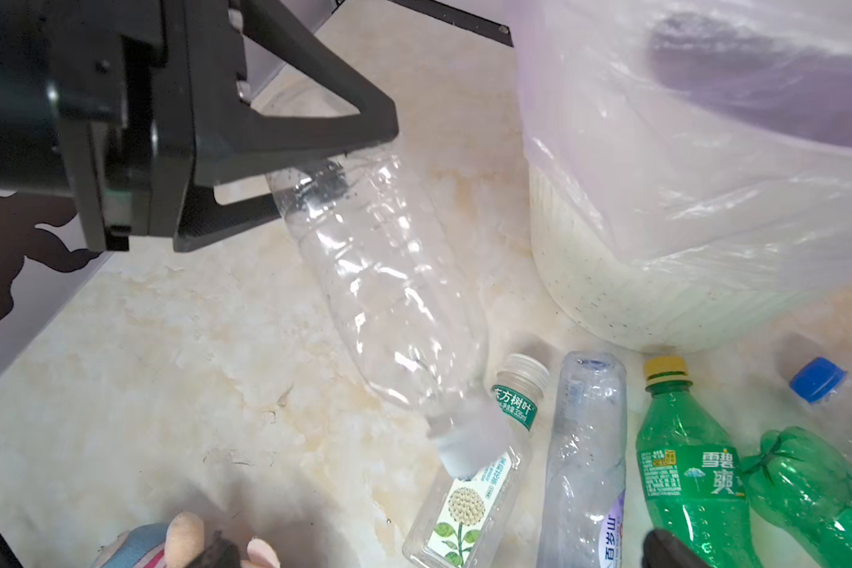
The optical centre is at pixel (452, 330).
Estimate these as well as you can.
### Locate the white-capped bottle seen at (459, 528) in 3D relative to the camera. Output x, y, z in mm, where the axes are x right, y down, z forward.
(13, 127, 269)

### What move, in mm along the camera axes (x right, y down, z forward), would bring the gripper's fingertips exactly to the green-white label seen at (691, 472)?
(163, 41, 171)

